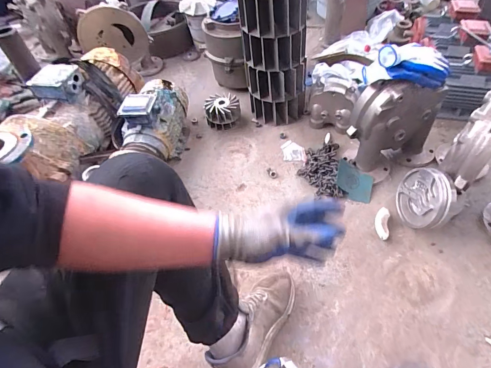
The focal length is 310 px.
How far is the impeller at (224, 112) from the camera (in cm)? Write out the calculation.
Edges: (204, 112), (241, 112)
Physical size ≈ 14.9 cm
Size in pixels = 241 − 204 = 37 px
Depth = focal length × physical size / size in pixels = 310 × 14.9 / 37 = 124.8 cm
